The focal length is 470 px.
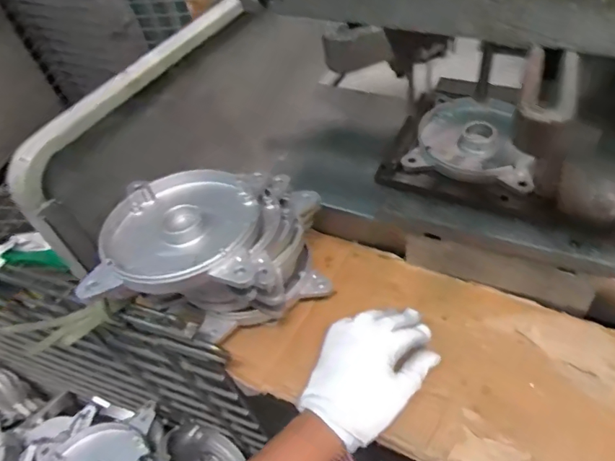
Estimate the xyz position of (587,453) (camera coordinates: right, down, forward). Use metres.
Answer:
(0.251, 0.199, 0.406)

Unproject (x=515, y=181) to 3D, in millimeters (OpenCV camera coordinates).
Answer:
(223, -52, 472)

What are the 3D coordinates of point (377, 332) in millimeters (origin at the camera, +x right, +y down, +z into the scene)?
(72, 99, 469)

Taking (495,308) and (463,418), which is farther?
(495,308)

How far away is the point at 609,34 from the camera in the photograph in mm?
227

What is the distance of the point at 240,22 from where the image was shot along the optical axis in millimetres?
633

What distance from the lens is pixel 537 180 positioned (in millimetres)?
475

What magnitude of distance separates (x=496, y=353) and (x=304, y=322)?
0.210 meters

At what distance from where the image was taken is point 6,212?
4.805 feet

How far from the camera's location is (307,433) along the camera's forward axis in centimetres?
42.7

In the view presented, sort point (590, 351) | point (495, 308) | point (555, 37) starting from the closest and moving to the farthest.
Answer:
point (555, 37)
point (590, 351)
point (495, 308)

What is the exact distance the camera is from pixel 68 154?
19.38 inches

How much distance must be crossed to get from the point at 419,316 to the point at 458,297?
0.193 feet

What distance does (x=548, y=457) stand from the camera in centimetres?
41.1

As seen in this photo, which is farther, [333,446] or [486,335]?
[486,335]

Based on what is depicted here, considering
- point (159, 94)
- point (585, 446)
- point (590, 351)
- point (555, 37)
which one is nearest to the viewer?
point (555, 37)

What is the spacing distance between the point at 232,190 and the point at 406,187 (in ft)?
0.617

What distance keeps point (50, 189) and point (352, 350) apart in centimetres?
32.7

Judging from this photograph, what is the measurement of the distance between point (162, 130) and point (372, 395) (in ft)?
1.357

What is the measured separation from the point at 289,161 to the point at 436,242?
0.246 metres

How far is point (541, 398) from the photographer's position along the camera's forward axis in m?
0.445

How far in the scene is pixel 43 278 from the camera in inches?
22.28

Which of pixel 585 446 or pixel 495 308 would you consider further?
pixel 495 308
